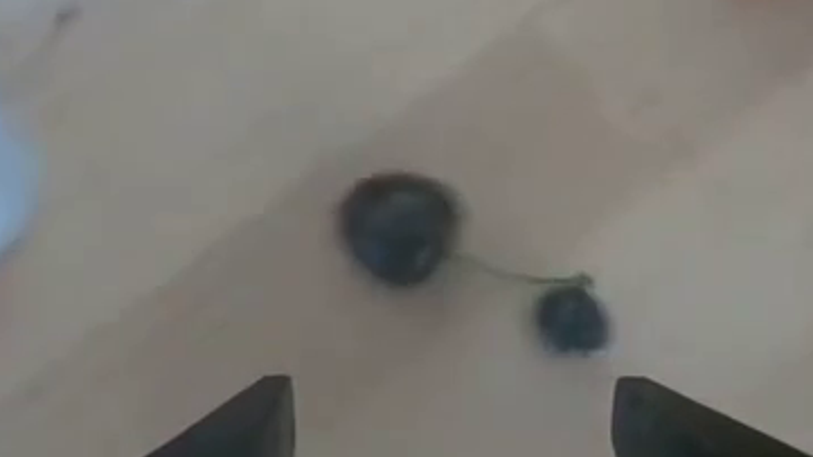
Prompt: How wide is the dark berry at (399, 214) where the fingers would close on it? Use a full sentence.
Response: In reality, the dark berry at (399, 214) is 2.6 cm wide.

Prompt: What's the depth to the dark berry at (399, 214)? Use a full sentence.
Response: From the look of it, the dark berry at (399, 214) is 16.0 cm from the camera.

